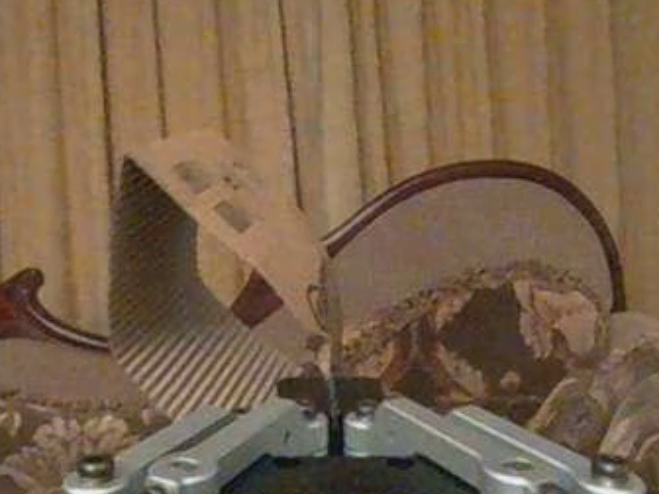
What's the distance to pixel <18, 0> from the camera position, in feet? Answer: about 7.3 feet
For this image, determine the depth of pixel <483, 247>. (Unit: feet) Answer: about 5.6 feet
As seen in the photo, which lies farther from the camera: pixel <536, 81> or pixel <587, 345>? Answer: pixel <536, 81>
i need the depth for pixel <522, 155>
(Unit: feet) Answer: about 7.5 feet
